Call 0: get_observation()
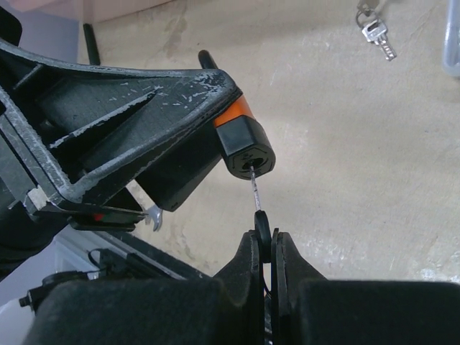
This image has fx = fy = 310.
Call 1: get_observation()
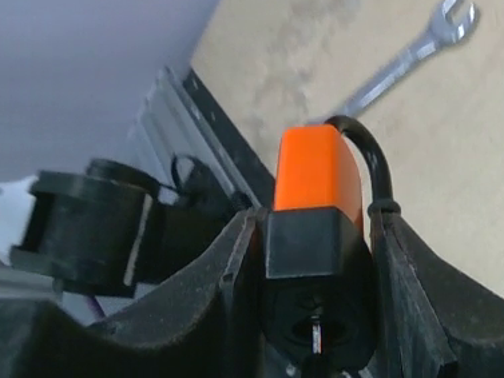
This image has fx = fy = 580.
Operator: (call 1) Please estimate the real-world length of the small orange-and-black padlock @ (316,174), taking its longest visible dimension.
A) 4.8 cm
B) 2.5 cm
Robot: A
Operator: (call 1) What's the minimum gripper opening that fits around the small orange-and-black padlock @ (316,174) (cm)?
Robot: 2.2 cm.
